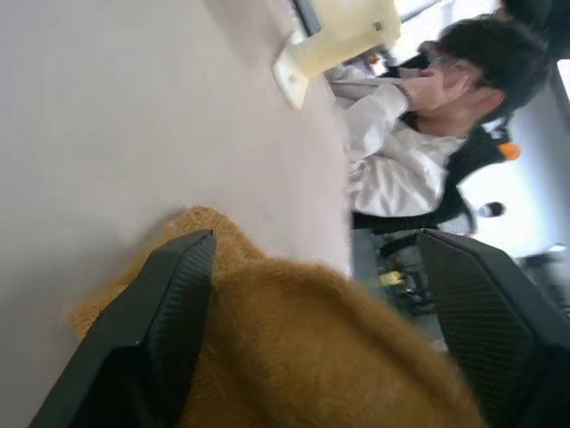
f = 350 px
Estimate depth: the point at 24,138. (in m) Approx. 0.082 metres
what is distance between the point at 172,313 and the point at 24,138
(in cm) Approx. 5.6 centimetres
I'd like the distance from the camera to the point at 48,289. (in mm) Approx. 75 millimetres
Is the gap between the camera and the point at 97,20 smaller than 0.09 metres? No
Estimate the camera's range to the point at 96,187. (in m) Approx. 0.095 metres
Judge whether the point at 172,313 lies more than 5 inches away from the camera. No
